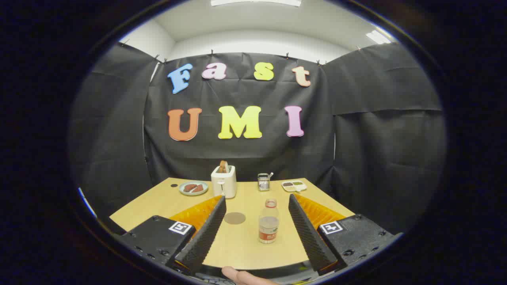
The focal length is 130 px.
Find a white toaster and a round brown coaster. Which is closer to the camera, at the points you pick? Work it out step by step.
White toaster: at (223, 181), depth ≈ 63.0 cm
Round brown coaster: at (234, 218), depth ≈ 46.7 cm
Depths: 46.7 < 63.0
Closer to the camera: round brown coaster
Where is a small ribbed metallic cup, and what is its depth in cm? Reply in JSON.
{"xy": [263, 182], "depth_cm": 77.2}
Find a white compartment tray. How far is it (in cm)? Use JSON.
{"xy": [294, 185], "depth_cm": 78.0}
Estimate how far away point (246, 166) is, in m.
1.007
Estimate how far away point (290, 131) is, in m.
1.048
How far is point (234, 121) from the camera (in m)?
1.007
